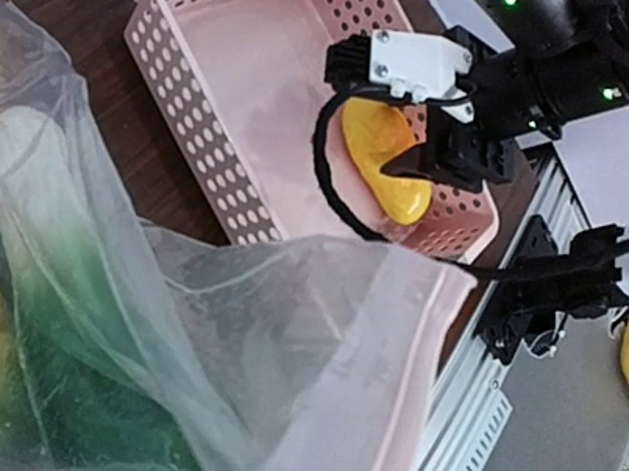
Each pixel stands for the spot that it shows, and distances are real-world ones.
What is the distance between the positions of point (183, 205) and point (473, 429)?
376 millimetres

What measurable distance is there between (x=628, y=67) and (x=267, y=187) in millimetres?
269

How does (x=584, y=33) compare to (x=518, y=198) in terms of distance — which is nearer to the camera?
(x=584, y=33)

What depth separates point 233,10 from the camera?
406 mm

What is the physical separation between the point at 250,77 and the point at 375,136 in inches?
4.48

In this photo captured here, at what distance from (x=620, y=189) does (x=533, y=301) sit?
10.71 inches

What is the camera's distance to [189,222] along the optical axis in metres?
0.364

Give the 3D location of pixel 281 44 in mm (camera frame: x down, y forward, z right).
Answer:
(-165, 432, -28)

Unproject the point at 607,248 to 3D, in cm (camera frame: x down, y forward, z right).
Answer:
(1.3, 46.4, 29.0)

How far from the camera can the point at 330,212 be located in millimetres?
437

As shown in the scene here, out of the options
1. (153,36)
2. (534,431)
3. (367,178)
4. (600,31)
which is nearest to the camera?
(600,31)

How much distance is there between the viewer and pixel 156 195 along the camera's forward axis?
0.352m

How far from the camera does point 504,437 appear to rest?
54.3cm

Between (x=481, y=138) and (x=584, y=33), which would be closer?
(x=584, y=33)

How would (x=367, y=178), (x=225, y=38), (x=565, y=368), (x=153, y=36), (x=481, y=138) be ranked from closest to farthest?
(x=153, y=36) < (x=481, y=138) < (x=225, y=38) < (x=367, y=178) < (x=565, y=368)

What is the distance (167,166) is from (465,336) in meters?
0.344

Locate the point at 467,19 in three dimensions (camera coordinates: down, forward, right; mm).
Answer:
(-279, 622, 198)

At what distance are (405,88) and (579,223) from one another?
0.544 m

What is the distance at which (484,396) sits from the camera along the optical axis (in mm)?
530

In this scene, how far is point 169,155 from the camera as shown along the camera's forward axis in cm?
36.2

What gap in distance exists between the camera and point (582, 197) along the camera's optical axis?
2.359 ft

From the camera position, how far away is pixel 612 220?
711 millimetres

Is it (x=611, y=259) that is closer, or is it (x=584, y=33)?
(x=584, y=33)
